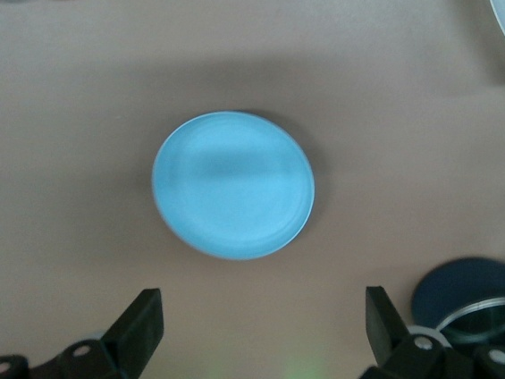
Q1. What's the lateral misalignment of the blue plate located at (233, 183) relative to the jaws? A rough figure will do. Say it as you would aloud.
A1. Left by six centimetres

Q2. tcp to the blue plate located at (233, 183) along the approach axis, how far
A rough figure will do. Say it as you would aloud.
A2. Twenty-eight centimetres

